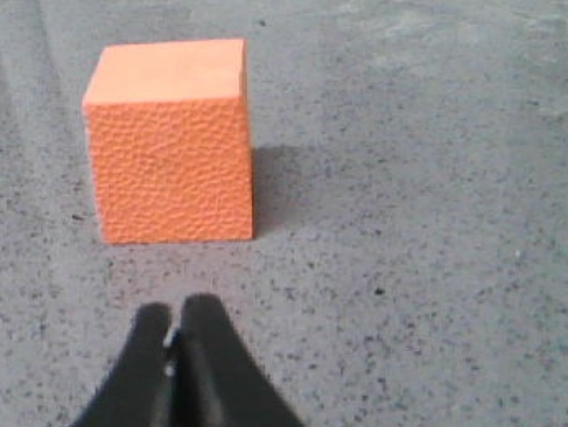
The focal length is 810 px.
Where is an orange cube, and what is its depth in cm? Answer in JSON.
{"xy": [165, 104], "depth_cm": 28.5}
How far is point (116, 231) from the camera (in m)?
0.311
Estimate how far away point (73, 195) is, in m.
0.353
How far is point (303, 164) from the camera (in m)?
0.361
